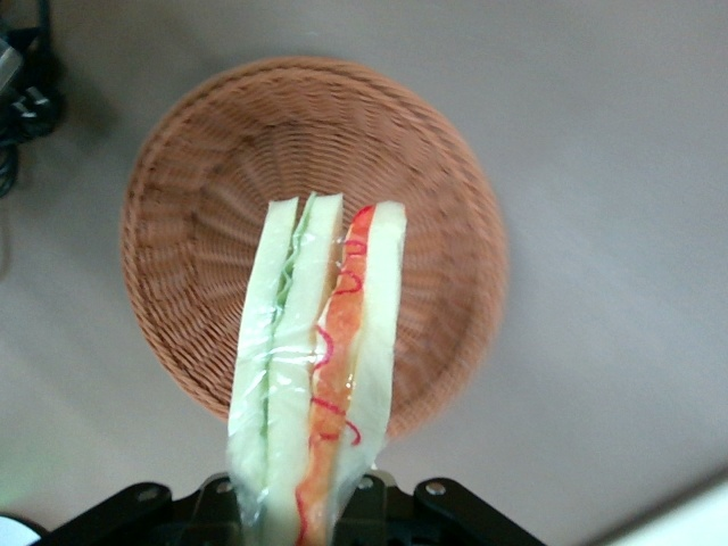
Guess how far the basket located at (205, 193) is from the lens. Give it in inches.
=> 14.1
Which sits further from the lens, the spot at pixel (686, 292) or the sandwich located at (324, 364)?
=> spot at pixel (686, 292)
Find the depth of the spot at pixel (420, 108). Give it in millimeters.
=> 275
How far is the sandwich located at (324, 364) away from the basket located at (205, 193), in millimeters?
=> 283
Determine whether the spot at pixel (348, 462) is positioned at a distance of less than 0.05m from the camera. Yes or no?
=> no
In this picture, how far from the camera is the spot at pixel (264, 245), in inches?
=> 5.8
